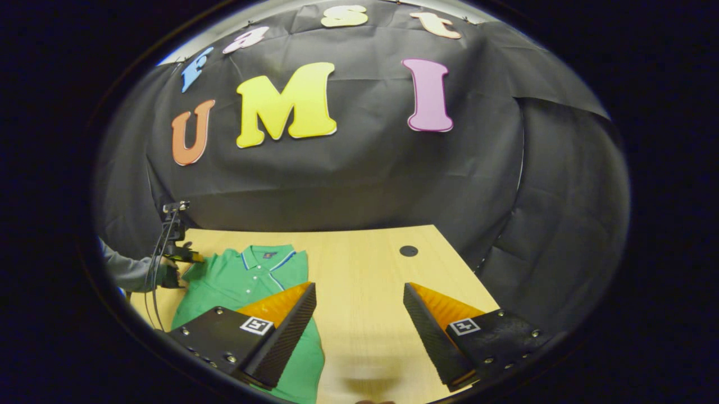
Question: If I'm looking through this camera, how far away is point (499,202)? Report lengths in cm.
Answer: 57.3 cm

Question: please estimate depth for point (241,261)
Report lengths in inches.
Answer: 16.9 in

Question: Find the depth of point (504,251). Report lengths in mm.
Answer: 570 mm

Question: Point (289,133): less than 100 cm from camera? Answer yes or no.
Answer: yes

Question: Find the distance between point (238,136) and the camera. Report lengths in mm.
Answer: 477 mm

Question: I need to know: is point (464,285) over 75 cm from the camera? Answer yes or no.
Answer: no

